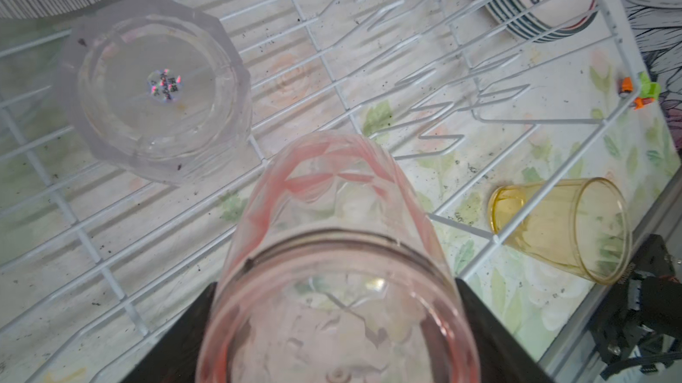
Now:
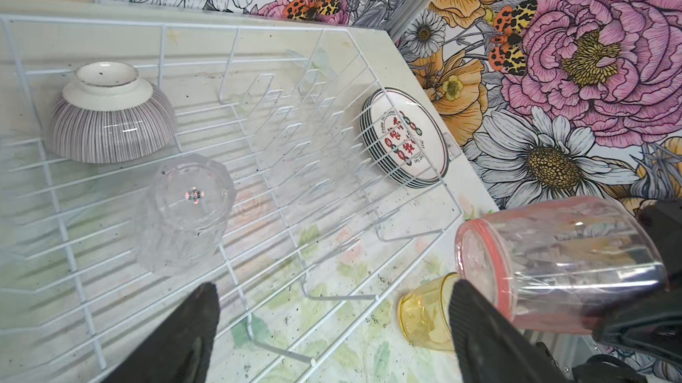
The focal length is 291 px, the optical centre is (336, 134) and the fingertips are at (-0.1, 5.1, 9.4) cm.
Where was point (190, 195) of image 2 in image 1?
[156, 85]
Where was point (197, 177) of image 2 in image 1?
[166, 50]
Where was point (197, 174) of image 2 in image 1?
[166, 43]
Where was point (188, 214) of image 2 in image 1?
[152, 125]
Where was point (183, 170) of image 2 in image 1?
[132, 35]
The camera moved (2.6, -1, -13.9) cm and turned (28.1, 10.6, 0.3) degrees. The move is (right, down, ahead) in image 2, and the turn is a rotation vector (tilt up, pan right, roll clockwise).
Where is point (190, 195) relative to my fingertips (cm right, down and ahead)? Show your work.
Match in image 1: (156, 85)
Lens distortion: small
Without the rotation = (156, 85) rotated by (-28.1, -10.6, -0.3) degrees = (60, 237)
Parallax in x = 60 - 190 = -130 px
Pixels from centre = 60 - 336 = -276 px
Depth = (focal length * move right - pixels from centre * move ahead) / parallax = (291 * 2.6 - (-276) * (-13.9)) / (-130) = (756.6 - 3836.4) / (-130) = -3079.8 / (-130) = 23.7 cm
Right of the camera ≈ -11.9 cm
Down from the camera ≈ 4.6 cm
Offset = (right, down, depth) - fingertips = (-11.9, 4.6, 23.7) - (-0.1, 5.1, 9.4) = (-11.8, -0.5, 14.3) cm
Would closing now pinch that exact spot? no
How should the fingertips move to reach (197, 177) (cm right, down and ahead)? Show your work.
Match in image 1: (166, 50)
Lens distortion: small
Without the rotation = (166, 50) rotated by (-28.1, -10.6, -0.3) degrees = (88, 196)
Parallax in x = 88 - 197 = -109 px
Pixels from centre = 88 - 336 = -248 px
Depth = (focal length * move right - pixels from centre * move ahead) / parallax = (291 * 2.6 - (-248) * (-13.9)) / (-109) = (756.6 - 3447.2) / (-109) = -2690.6 / (-109) = 24.7 cm
Right of the camera ≈ -11.8 cm
Down from the camera ≈ 3.4 cm
Offset = (right, down, depth) - fingertips = (-11.8, 3.4, 24.7) - (-0.1, 5.1, 9.4) = (-11.7, -1.7, 15.3) cm
Would closing now pinch that exact spot? no
